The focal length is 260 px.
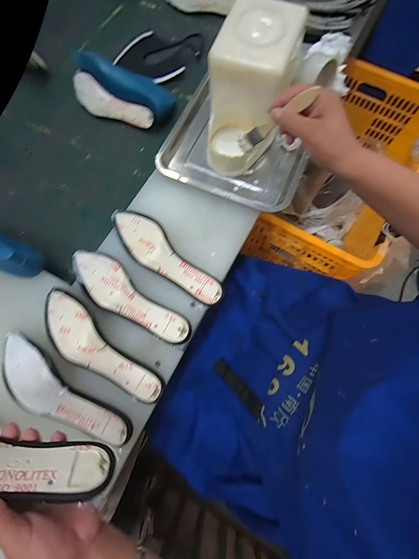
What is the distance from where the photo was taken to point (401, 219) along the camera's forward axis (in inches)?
14.11

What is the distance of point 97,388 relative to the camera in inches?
16.61

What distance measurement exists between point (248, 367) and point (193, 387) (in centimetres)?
12.5

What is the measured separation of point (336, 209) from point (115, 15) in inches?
36.89

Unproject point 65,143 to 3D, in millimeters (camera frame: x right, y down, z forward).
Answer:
(-362, -342, 657)

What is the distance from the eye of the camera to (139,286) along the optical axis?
0.47 m

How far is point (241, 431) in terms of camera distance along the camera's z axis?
16.18 inches

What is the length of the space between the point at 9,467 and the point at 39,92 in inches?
33.83

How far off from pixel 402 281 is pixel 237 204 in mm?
1202

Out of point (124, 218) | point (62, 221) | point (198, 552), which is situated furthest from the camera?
point (198, 552)

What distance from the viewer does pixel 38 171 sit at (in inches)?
24.95

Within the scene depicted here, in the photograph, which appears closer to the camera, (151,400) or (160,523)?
(151,400)

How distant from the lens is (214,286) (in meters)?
0.47

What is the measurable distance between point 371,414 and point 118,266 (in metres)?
0.42

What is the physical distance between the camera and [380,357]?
0.22 meters

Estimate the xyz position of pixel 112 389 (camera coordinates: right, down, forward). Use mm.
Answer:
(-158, 179, 426)

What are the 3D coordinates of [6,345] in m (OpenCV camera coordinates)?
(-0.349, 0.113, 0.448)

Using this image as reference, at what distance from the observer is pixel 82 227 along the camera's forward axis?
570 millimetres

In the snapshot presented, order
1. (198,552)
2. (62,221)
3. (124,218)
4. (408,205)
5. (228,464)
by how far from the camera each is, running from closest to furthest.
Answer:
1. (408,205)
2. (228,464)
3. (124,218)
4. (62,221)
5. (198,552)

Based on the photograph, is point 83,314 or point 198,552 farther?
point 198,552

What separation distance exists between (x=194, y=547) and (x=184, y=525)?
57 millimetres

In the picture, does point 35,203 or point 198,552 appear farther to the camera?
point 198,552

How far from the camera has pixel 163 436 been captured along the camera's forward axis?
1.575 feet
